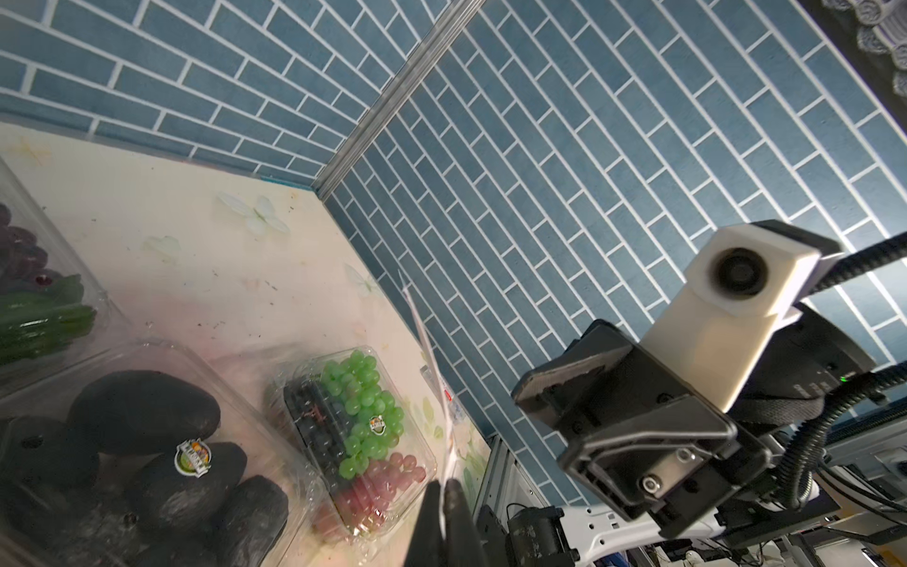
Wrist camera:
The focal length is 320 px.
Query: How far ahead, along the approach direction, is the sticker at x=193, y=453 from the gripper fingers? Use a full sentence.
Result: Counting only the direction the gripper points, the sticker at x=193, y=453 is ahead of the jaw tips by 89 millimetres.
Query: How far do the fingertips need to slide left or right to match up with the sticker at x=193, y=453? Use a full sentence.
Result: The left/right displacement of the sticker at x=193, y=453 relative to the tool tip is 171 millimetres left.
